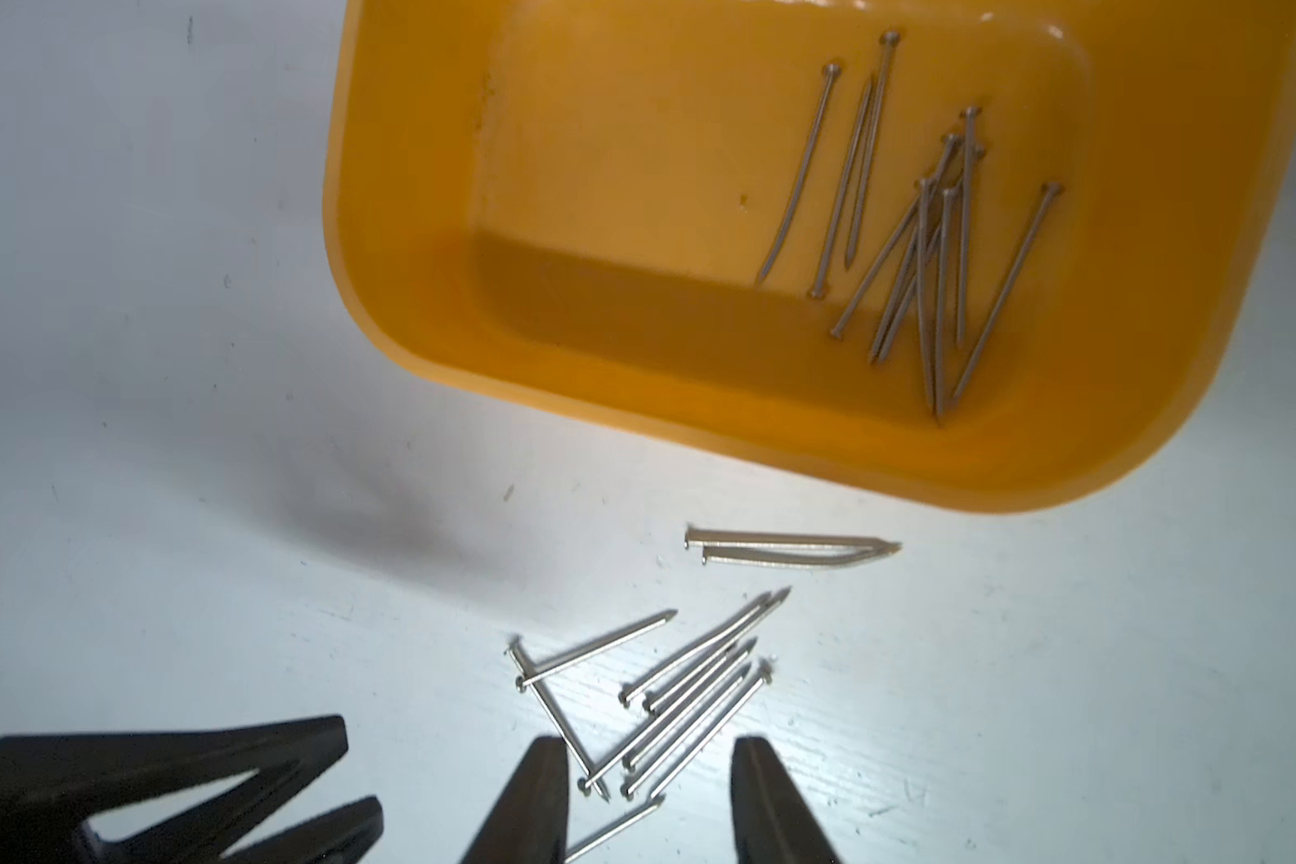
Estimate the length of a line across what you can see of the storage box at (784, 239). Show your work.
True span ≈ 24.4 cm
Opposite edges: (327, 239), (1263, 239)
Span in pixels = 1263 − 327 = 936 px
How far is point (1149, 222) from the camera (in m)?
0.15
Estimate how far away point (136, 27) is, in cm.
26.1
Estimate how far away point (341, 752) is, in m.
0.17
